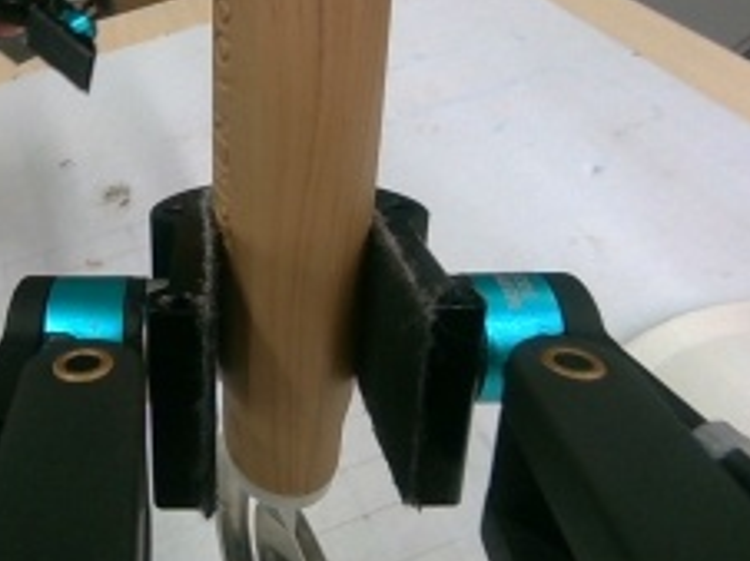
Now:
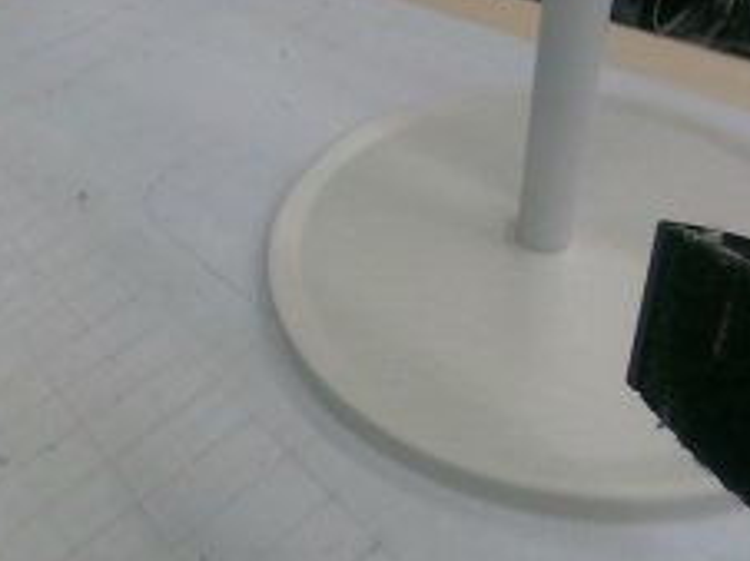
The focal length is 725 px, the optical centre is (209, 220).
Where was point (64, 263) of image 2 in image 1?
hidden
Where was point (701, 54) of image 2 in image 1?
out of view
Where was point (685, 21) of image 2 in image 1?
out of view
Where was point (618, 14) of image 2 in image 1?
out of view
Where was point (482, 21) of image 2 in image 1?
out of view
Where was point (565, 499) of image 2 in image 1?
out of view
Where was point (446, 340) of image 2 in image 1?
out of view
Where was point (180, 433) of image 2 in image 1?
out of view
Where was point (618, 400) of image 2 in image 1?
out of view
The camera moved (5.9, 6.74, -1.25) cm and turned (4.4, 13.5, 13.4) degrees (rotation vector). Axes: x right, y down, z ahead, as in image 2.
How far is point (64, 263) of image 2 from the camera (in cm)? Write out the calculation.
Same point in image 1: hidden, so can't triangulate
Depth by eye ≈ 32.3 cm
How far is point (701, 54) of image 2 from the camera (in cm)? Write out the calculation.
Same point in image 1: out of view, so can't triangulate
Depth by eye ≈ 36.8 cm
